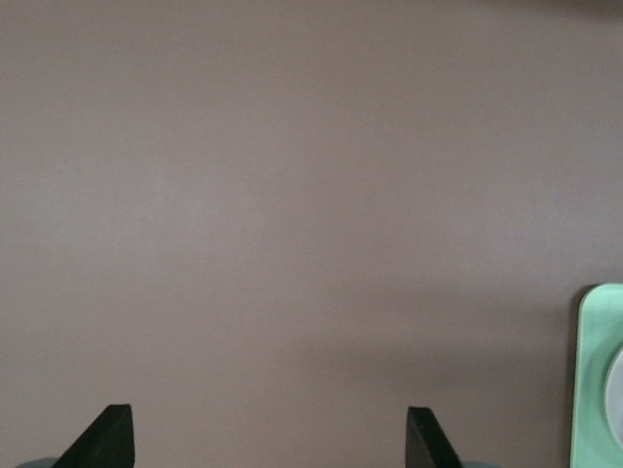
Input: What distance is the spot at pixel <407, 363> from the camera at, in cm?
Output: 56.4 cm.
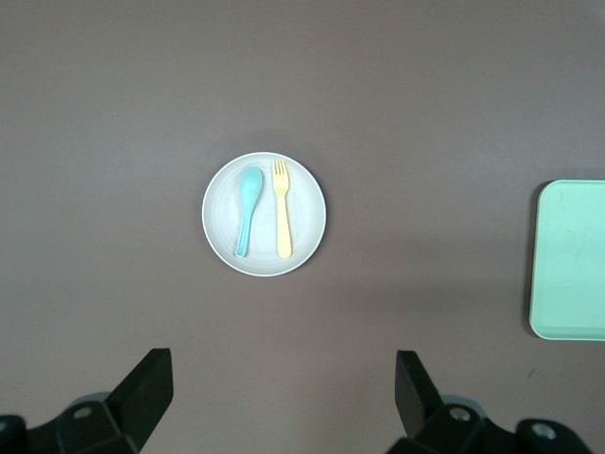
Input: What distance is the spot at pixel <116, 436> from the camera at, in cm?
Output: 9.0 cm.
